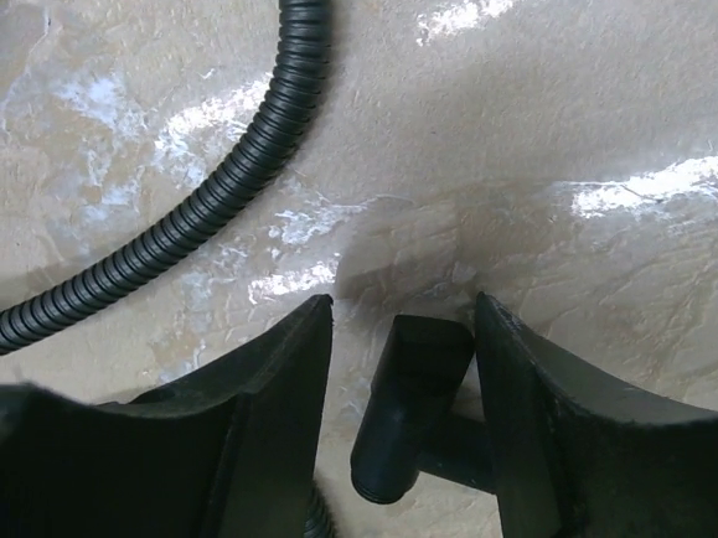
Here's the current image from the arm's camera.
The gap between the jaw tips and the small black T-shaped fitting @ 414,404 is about 2.9 cm.
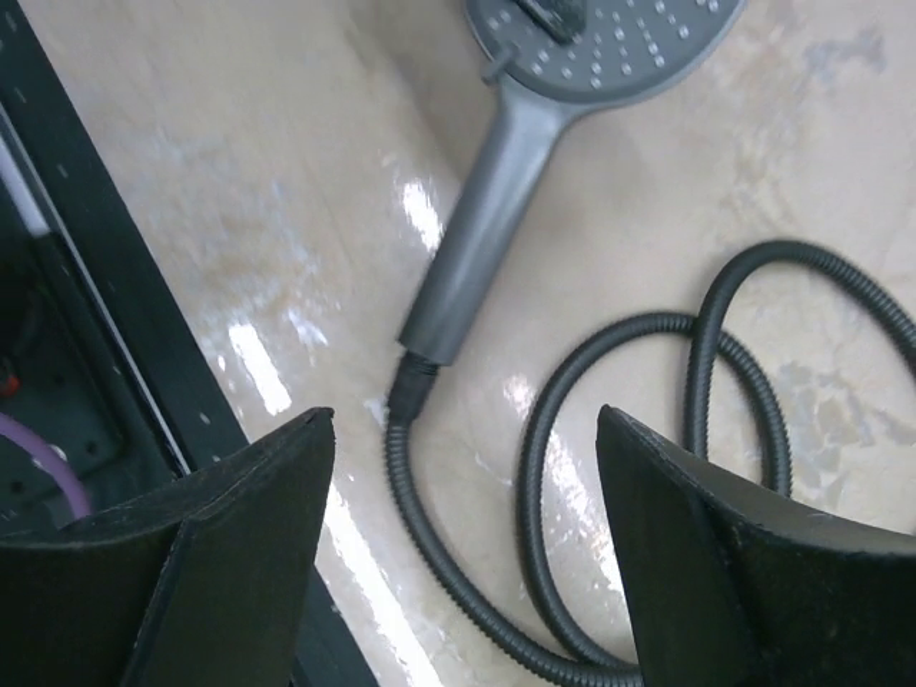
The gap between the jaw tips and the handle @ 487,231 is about 12.1 cm.
